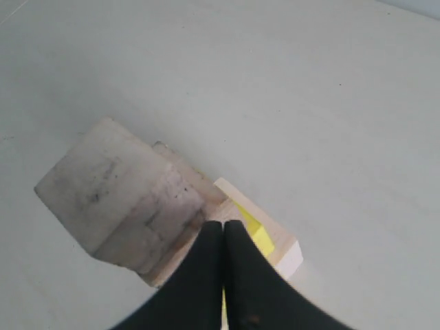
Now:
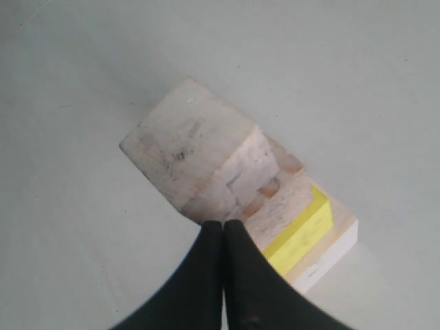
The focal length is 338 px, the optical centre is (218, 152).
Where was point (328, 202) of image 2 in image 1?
[262, 227]
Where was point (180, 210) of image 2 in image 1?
[93, 254]
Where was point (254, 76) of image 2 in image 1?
[202, 102]
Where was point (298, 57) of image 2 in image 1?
[242, 82]
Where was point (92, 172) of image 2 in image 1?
[38, 206]
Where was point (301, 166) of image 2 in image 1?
[225, 197]
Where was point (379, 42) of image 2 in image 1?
[316, 67]
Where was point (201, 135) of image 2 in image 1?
[116, 176]
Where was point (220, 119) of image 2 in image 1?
[135, 159]
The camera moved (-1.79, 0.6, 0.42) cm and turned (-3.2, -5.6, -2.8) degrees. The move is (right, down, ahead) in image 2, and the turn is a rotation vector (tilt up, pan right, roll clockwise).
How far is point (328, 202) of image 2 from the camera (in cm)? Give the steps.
Match in image 1: (262, 227)
Lens distortion: small
With the camera's turn undone = (262, 227) rotated by (3.2, 5.6, 2.8) degrees = (292, 211)
Shift in x = 292 - 328 = -36 px
Pixels from centre = 292 - 218 = 74 px
Depth = (focal length * move right - pixels from centre * move ahead) / shift = (338 * (-1.79) - 74 * 0.42) / (-36) = (-605.02 - 31.08) / (-36) = -636.1 / (-36) = 17.7 cm
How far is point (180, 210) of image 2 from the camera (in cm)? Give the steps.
Match in image 1: (93, 254)
Lens distortion: small
With the camera's turn undone = (93, 254) rotated by (3.2, 5.6, 2.8) degrees = (127, 226)
Shift in x = 127 - 180 = -53 px
Pixels from centre = 127 - 218 = -91 px
Depth = (focal length * move right - pixels from centre * move ahead) / shift = (338 * (-1.79) - (-91) * 0.42) / (-53) = (-605.02 - (-38.22)) / (-53) = -566.8 / (-53) = 10.7 cm
